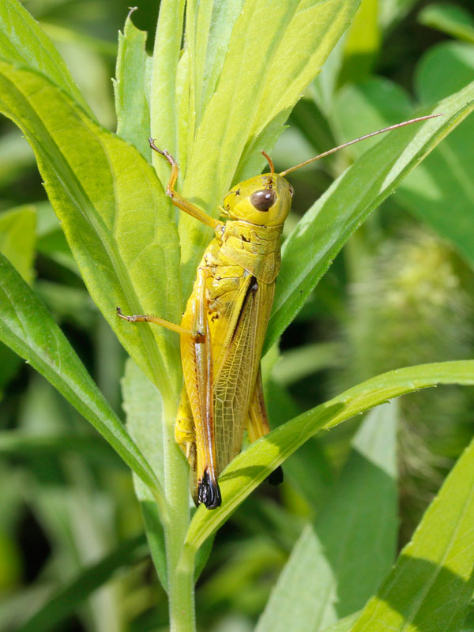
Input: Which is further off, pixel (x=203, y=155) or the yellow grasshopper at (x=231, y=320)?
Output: yellow grasshopper at (x=231, y=320)
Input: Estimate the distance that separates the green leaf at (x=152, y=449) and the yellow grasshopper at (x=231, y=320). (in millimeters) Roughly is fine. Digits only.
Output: 16
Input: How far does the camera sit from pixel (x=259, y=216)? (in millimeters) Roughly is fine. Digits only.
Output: 100
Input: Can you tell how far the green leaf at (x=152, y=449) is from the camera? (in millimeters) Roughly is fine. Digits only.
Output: 93
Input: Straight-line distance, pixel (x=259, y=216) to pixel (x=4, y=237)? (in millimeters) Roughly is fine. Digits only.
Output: 28
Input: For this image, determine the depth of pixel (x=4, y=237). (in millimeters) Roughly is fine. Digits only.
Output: 108
